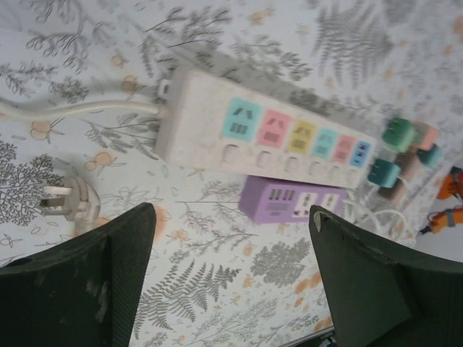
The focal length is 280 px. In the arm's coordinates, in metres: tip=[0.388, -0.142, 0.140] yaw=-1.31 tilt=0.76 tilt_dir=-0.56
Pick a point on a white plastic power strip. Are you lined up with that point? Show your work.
White plastic power strip: pixel (222, 126)
Where the gripper would land if lowered vertically: (158, 158)
Gap right in the picture: about 0.055 m
Gap up in the picture: about 0.021 m
Picture right, in the arm's axes = (cos(yaw), sin(yaw)) = (cos(-1.31), sin(-1.31)) = (0.258, -0.966)
Picture up, in the arm's axes = (-sin(yaw), cos(yaw)) = (0.966, 0.258)
Move = gap right * picture right + gap up * picture up = 0.055 * (0.258, -0.966) + 0.021 * (0.966, 0.258) = (0.034, -0.048) m
Goal = tip + move = (0.388, -0.142) + (0.034, -0.048) = (0.422, -0.190) m
Length of the move = sqrt(0.034^2 + (-0.048)^2) = 0.059 m
Lined up (within 0.02 m)? 0.059 >= 0.02, so no
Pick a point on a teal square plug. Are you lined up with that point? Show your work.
Teal square plug: pixel (399, 134)
Where the gripper would land if lowered vertically: (158, 158)
Gap right in the picture: about 0.385 m
Gap up in the picture: about -0.031 m, ignoring height (the point only appears above the landing spot because of the viewpoint)
Picture right, in the arm's axes = (cos(yaw), sin(yaw)) = (cos(-1.31), sin(-1.31)) = (0.258, -0.966)
Picture up, in the arm's axes = (-sin(yaw), cos(yaw)) = (0.966, 0.258)
Move = gap right * picture right + gap up * picture up = 0.385 * (0.258, -0.966) + (-0.031) * (0.966, 0.258) = (0.069, -0.380) m
Goal = tip + move = (0.388, -0.142) + (0.069, -0.380) = (0.457, -0.522) m
Length of the move = sqrt(0.069^2 + (-0.380)^2) = 0.386 m
Lined up (within 0.02 m)? 0.386 >= 0.02, so no
